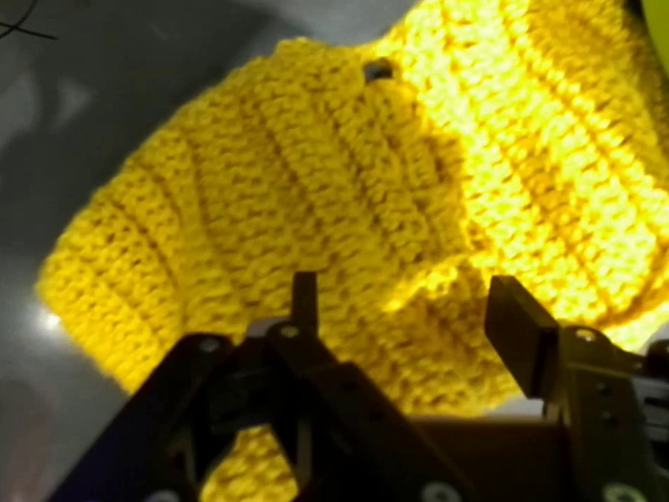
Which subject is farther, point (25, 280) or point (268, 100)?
point (25, 280)

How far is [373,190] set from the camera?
178 millimetres

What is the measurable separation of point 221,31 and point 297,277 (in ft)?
0.413

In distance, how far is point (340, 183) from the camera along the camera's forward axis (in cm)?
17.9

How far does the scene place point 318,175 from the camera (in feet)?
0.587

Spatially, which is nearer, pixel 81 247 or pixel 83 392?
pixel 81 247

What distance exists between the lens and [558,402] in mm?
107

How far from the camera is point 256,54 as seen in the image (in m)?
0.218

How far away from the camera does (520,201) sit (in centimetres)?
17.7

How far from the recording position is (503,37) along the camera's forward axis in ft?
0.611

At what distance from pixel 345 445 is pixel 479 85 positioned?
0.145 m

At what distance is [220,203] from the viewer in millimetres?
181

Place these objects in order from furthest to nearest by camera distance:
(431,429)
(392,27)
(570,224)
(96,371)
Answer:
(96,371) → (392,27) → (570,224) → (431,429)

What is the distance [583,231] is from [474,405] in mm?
67

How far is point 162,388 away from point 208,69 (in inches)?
6.39

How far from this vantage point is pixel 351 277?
0.173 meters

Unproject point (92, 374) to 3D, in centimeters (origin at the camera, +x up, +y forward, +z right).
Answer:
(-5.8, 23.6, -11.4)

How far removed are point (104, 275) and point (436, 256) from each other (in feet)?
0.390

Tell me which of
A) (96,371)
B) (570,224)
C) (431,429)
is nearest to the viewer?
(431,429)

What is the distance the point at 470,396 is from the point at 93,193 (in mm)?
182

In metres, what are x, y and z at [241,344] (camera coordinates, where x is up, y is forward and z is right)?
(-0.023, 0.127, -0.023)

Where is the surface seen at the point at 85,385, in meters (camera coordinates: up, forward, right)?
(-0.063, 0.236, -0.117)
